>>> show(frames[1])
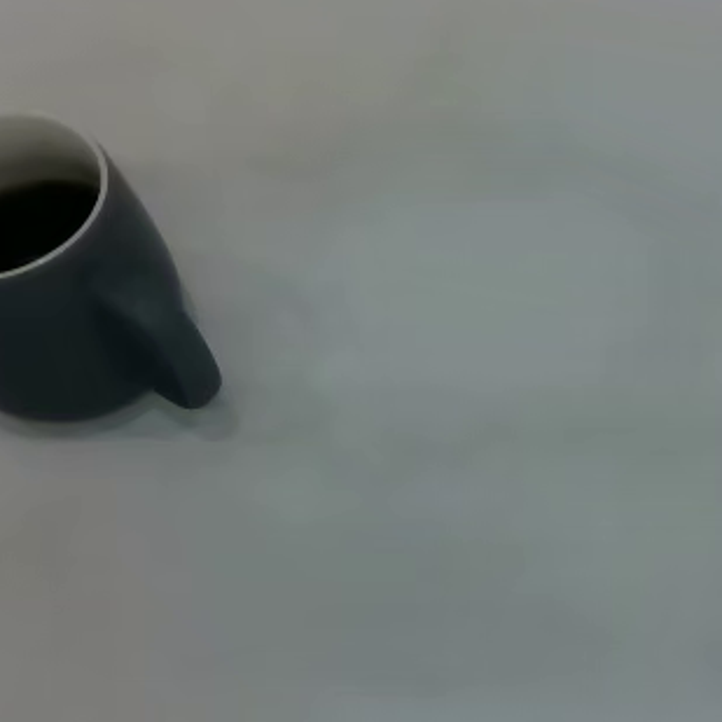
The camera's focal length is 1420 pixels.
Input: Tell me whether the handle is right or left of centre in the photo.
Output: left
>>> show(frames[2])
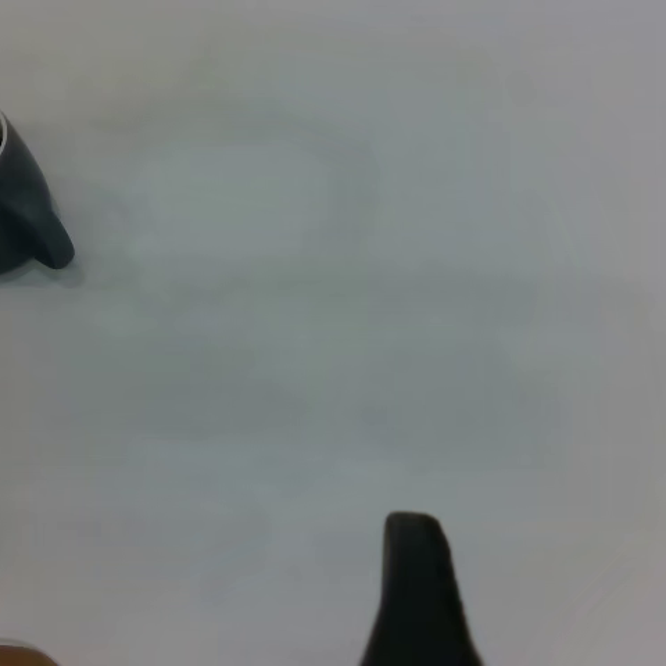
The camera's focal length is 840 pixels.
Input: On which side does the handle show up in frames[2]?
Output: left
